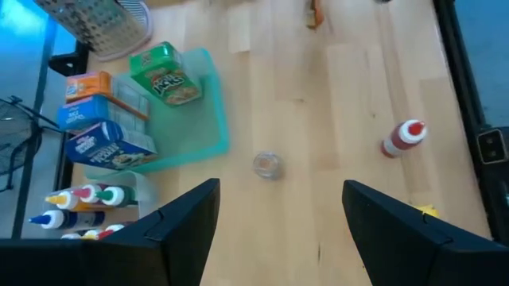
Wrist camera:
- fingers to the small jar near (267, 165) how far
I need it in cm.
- 27.4cm
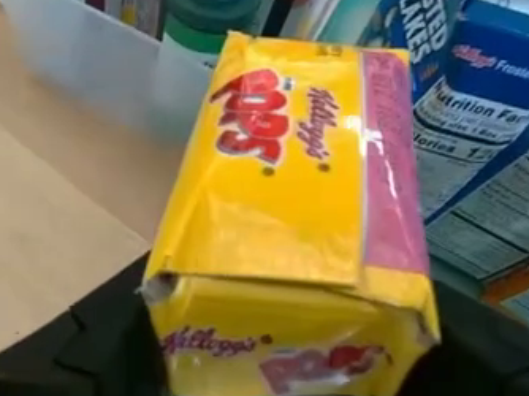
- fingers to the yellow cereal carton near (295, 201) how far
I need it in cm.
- 3.7cm
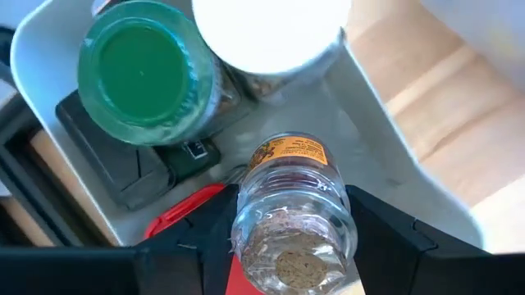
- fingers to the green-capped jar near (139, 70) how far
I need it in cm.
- 7.2cm
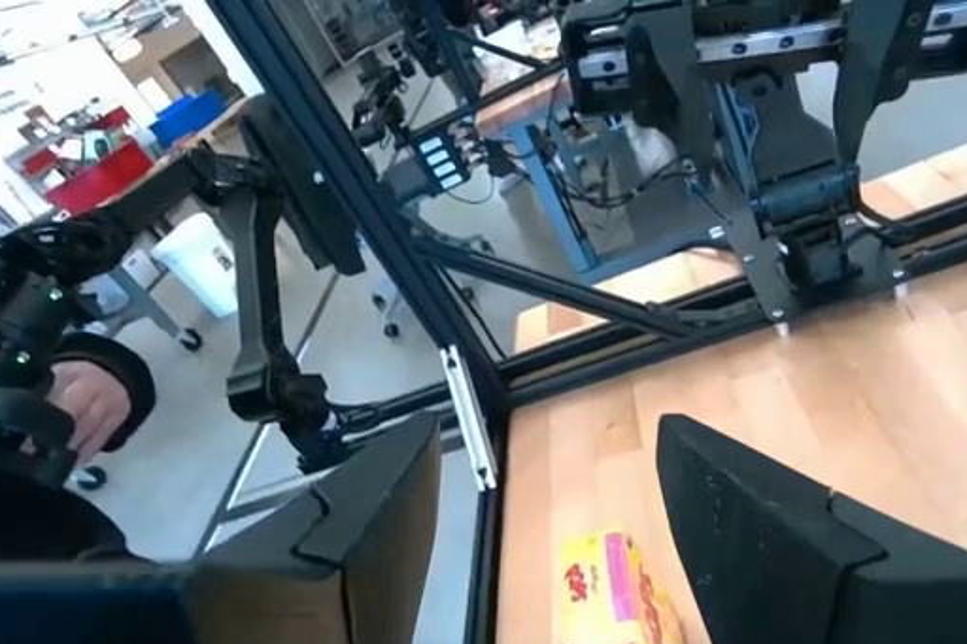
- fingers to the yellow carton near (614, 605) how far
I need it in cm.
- 25.9cm
